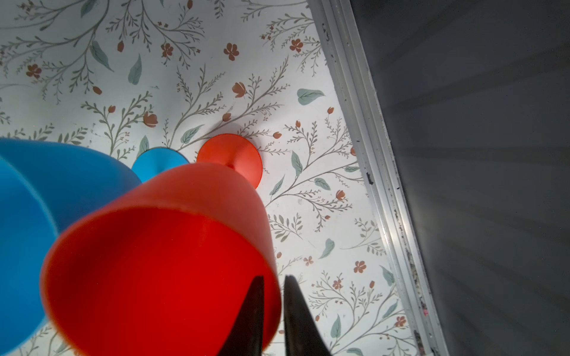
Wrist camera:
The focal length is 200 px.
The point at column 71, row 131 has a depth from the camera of 0.224 m.
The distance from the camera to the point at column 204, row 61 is 0.225 m.
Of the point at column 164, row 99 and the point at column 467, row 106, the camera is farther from the point at column 164, row 99.
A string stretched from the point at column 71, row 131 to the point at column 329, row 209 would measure 0.310 m.
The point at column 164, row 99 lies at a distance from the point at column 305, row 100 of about 0.161 m.
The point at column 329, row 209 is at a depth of 0.250 m.
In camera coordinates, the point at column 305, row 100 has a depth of 0.236 m.
